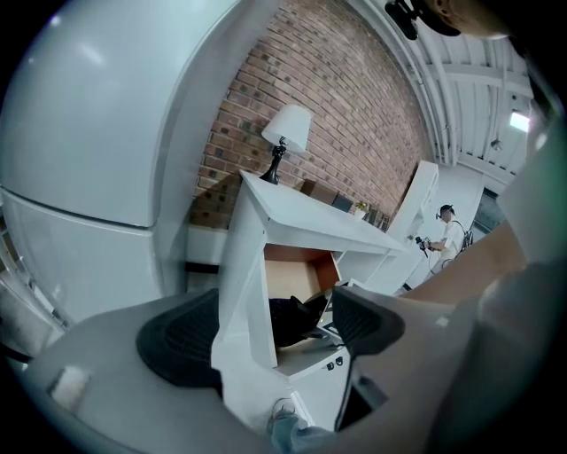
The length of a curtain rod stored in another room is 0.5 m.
Input: Checking: how far is point x=321, y=257 from my camera right now? Tell me briefly.
Output: Point x=321, y=257 sits about 506 millimeters away.
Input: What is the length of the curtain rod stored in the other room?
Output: The curtain rod is 0.5 m long.
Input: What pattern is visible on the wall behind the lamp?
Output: The wall displays a pattern of brown and reddish bricks separated by lighter mortar lines.
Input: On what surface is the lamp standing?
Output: The top of a white cabinet
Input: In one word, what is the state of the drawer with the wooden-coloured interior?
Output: Open
